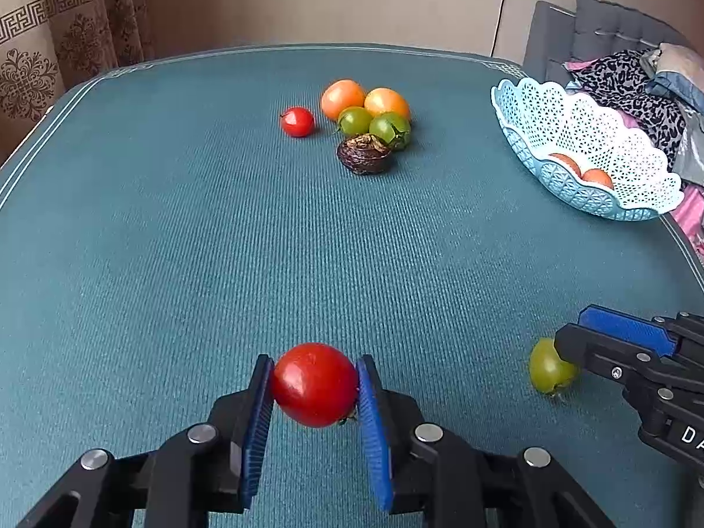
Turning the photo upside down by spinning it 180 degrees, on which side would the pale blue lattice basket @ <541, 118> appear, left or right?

left

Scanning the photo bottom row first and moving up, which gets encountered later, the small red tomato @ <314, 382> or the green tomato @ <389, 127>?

the green tomato

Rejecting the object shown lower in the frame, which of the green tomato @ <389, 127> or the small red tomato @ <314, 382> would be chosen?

the green tomato

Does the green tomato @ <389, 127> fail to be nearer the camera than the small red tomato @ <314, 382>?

yes

